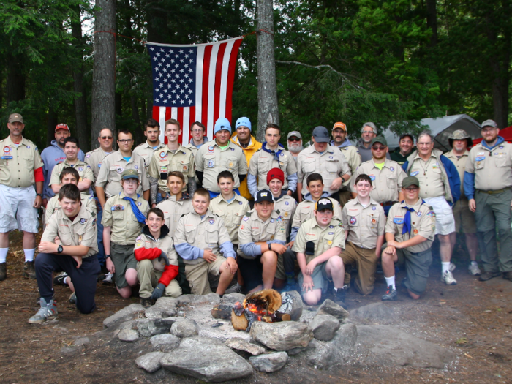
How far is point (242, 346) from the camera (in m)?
3.357
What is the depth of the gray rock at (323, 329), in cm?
363.7
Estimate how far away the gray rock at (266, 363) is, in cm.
324.8
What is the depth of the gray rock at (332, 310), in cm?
406.6
